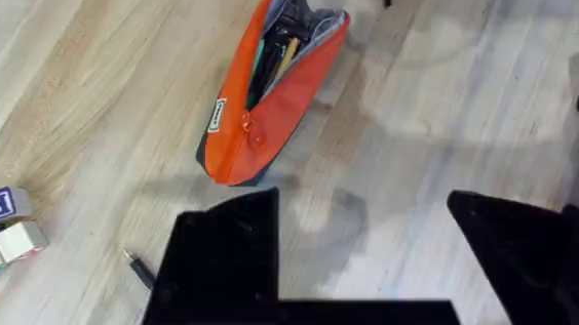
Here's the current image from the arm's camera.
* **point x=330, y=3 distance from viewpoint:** 47.7 centimeters.
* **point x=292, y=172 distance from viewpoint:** 43.9 centimeters.
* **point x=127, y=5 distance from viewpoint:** 44.1 centimeters.
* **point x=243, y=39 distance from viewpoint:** 36.1 centimeters.
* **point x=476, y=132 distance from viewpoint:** 48.0 centimeters.
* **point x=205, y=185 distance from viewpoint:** 42.3 centimeters.
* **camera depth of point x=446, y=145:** 47.2 centimeters.
